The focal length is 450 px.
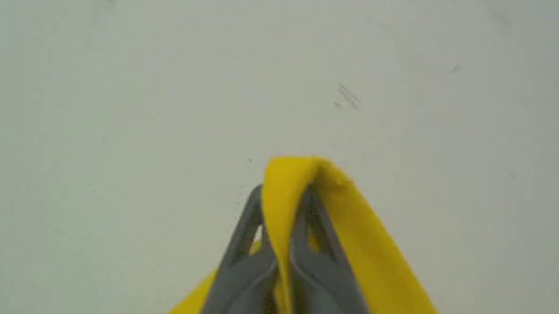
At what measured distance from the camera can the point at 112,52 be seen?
0.205m

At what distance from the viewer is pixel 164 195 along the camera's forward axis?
0.671 ft

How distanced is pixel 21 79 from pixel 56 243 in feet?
0.241

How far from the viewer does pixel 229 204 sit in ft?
0.688

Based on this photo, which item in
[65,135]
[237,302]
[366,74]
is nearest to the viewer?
[237,302]

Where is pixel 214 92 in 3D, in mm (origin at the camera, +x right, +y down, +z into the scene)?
(-32, -31, 218)

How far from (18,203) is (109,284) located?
0.051 meters

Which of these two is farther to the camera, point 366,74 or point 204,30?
point 366,74

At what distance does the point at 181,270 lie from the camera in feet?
0.665

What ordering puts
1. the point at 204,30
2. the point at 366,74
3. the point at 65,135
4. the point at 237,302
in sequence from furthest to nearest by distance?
the point at 366,74
the point at 204,30
the point at 65,135
the point at 237,302

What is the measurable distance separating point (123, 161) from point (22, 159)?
1.62 inches

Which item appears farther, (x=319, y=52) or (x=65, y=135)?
(x=319, y=52)

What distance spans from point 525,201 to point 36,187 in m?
0.243

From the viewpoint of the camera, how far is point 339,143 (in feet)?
0.740

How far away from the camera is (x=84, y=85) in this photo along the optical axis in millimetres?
202

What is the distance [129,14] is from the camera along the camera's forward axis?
0.211m

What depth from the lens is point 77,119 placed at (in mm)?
200

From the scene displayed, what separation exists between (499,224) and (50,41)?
0.241 meters

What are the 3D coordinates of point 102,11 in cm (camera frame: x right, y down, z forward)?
(-8.3, -6.9, 20.9)

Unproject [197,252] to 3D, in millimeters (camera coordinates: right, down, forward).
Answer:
(-37, 43, 205)

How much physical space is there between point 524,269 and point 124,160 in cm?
21.0

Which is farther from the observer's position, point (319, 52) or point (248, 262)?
point (319, 52)

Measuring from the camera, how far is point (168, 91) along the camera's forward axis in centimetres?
21.0
